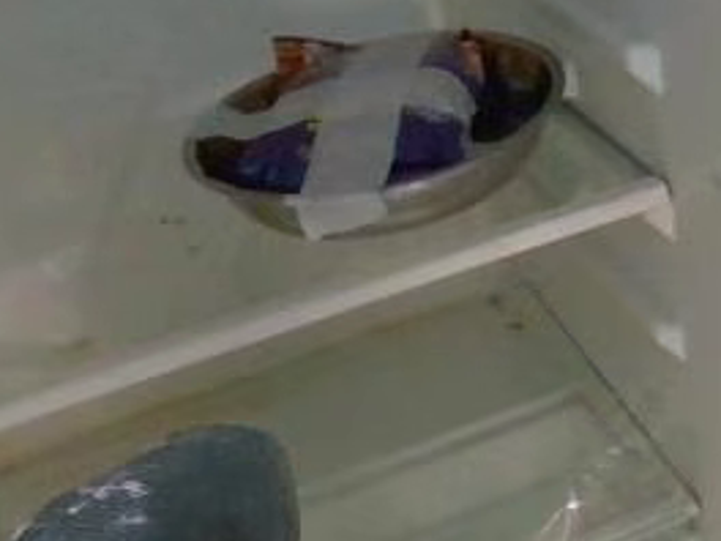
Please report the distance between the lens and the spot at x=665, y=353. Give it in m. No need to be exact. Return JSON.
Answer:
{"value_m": 0.49}
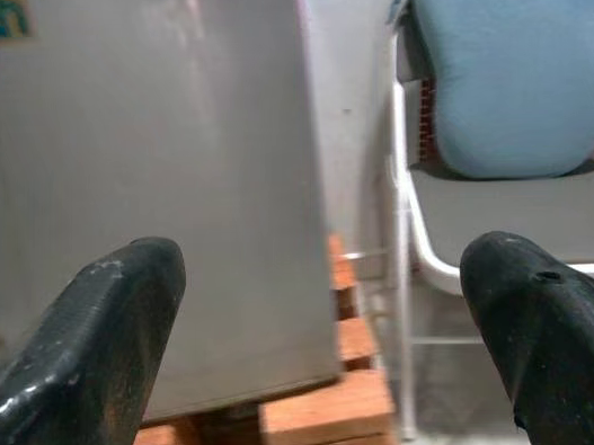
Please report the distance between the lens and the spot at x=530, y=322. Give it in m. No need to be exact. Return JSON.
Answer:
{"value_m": 0.08}
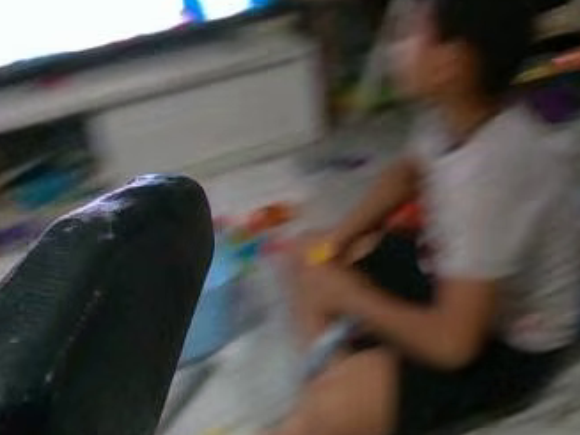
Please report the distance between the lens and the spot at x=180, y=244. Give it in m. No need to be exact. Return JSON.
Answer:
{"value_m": 0.09}
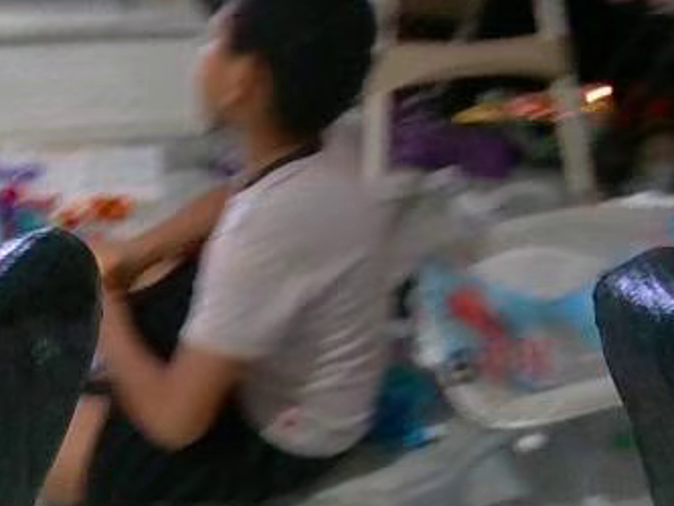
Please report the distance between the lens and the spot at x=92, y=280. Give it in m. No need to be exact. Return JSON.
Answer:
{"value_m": 0.11}
